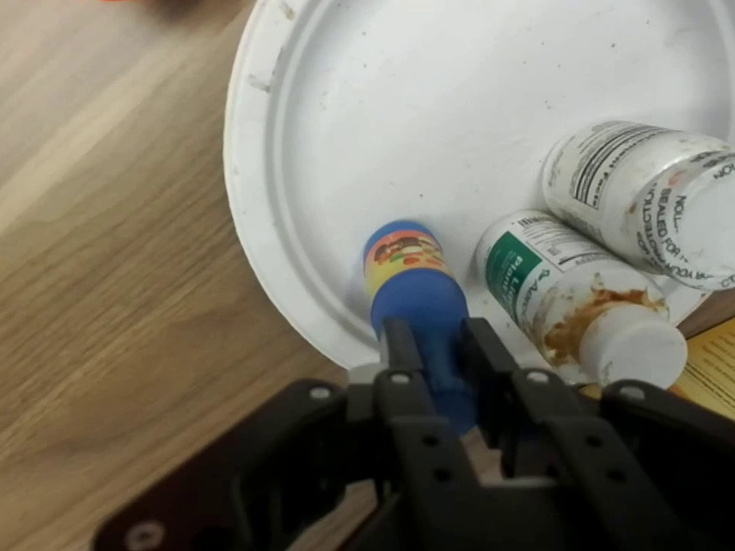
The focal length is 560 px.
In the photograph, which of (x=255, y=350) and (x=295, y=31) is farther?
(x=255, y=350)

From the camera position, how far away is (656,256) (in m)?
0.170

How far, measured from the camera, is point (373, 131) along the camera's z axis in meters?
0.225

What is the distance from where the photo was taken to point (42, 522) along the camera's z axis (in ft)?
0.906

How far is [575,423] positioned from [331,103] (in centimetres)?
15.7

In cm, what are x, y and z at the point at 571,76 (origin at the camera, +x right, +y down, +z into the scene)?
(8.0, -7.9, 22.8)

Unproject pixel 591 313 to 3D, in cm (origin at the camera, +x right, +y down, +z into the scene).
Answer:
(6.6, 1.1, 17.1)

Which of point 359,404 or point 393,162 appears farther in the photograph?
point 393,162

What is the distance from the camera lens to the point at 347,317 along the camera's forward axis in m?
0.237

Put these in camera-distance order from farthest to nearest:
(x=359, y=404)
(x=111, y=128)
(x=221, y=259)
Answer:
(x=221, y=259) → (x=111, y=128) → (x=359, y=404)

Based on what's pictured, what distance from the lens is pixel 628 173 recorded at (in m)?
0.180

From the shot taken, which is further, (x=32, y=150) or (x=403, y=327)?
(x=32, y=150)

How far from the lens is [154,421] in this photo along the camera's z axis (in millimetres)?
263

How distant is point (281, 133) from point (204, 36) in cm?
4.7

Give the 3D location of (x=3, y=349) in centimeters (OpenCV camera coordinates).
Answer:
(-16.3, 3.3, 24.2)

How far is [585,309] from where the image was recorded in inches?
6.80

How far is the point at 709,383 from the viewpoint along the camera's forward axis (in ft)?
0.821

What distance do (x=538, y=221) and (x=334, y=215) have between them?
81 millimetres

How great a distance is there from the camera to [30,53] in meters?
0.203

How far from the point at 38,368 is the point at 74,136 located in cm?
10.8

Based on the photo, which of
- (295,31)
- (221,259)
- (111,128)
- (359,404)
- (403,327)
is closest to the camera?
(359,404)

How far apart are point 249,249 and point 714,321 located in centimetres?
22.2

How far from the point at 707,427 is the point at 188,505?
0.318 ft
